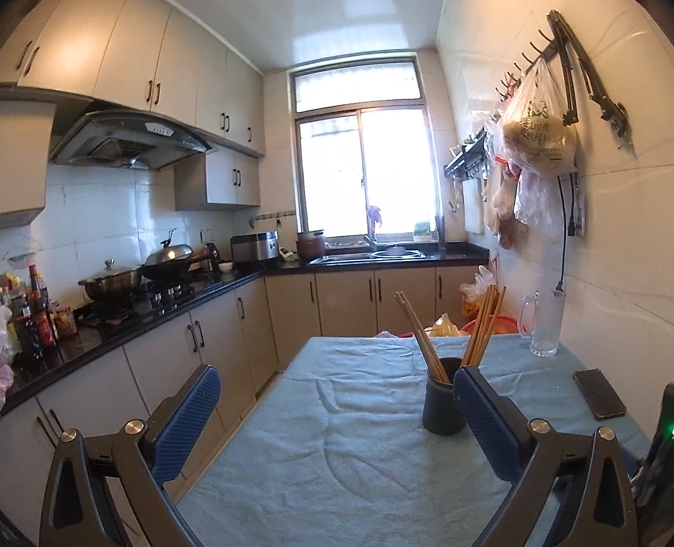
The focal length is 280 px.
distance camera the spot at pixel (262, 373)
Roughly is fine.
169cm
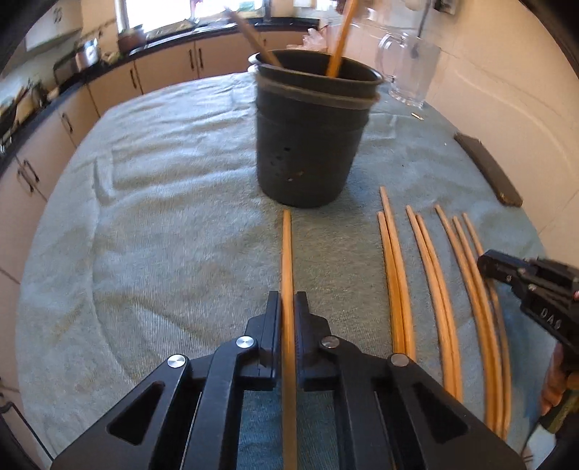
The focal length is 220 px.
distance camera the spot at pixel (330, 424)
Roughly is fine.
9cm
